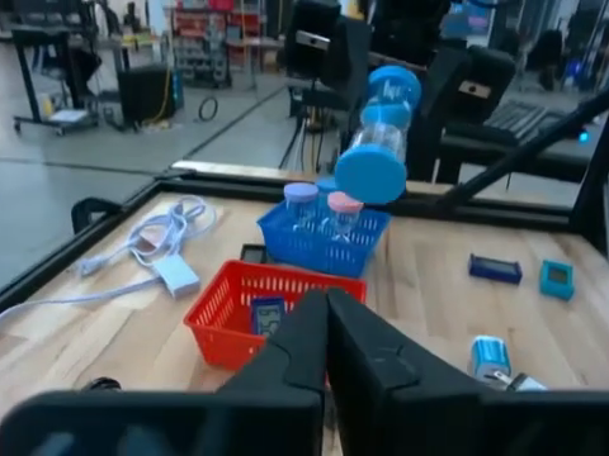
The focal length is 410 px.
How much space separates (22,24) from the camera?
11.150 feet

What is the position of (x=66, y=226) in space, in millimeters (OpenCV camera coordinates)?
(-1406, -11, 2361)

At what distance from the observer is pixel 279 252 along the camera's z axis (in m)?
0.55

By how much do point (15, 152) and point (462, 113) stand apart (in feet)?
13.56

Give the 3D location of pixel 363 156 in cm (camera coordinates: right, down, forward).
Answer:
(3.4, -4.1, 24.0)

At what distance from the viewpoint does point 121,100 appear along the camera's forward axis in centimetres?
402.0

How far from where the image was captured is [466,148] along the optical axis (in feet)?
3.07

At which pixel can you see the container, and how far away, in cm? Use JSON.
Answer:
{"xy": [377, 133], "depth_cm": 24.8}

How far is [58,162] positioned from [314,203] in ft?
11.44

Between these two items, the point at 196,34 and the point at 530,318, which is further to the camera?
the point at 196,34

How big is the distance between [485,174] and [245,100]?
475.3 centimetres

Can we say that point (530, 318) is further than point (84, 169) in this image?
No

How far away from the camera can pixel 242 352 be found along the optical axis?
14.11 inches

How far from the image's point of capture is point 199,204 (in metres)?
0.64

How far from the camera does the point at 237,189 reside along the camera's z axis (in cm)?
73.7

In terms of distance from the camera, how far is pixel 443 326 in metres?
0.46

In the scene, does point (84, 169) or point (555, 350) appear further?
point (84, 169)

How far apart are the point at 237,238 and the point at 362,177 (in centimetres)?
38.7
